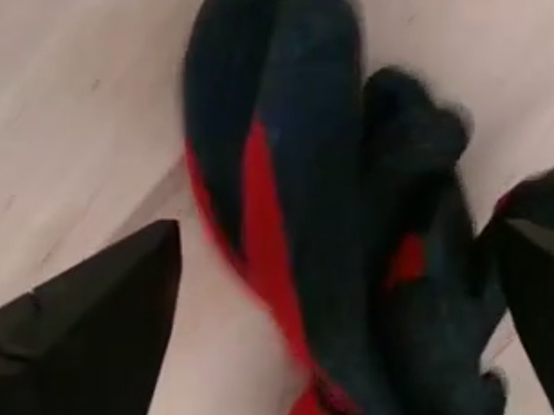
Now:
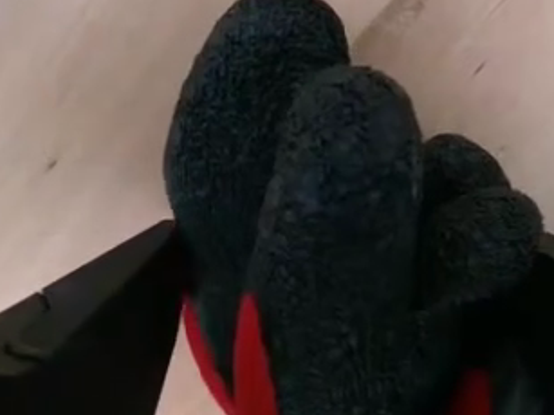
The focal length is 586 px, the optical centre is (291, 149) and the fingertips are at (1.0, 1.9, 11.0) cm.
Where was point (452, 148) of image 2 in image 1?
[393, 78]
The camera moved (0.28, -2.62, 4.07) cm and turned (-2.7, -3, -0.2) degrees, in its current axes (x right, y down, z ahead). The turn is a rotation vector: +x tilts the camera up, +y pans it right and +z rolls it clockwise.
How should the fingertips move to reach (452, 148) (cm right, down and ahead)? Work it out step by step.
In image 1: (393, 78)
Lens distortion: small
With the camera's turn undone = (393, 78) rotated by (2.7, 3, 0.2) degrees = (426, 49)
Disparity in y = 49 - 148 = -99 px
Pixels from centre = 49 - 149 = -100 px
Depth = (focal length × move down - pixels from centre × move ahead) / disparity = (586 × (-2.62) - (-100) × 4.07) / (-99) = (-1535.32 - (-407)) / (-99) = -1128.32 / (-99) = 11.4 cm
Right of the camera = (x - centre x) × depth / focal length = (452 - 291) × 11.4 / 586 = 3.1 cm
Down from the camera = (y - centre y) × depth / focal length = (148 - 149) × 11.4 / 586 = 0.0 cm
Offset = (right, down, depth) - fingertips = (3.1, 0.0, 11.4) - (1.0, 1.9, 11.0) = (2.1, -1.9, 0.4) cm
If I closed now, would that point be between the fingertips? maybe
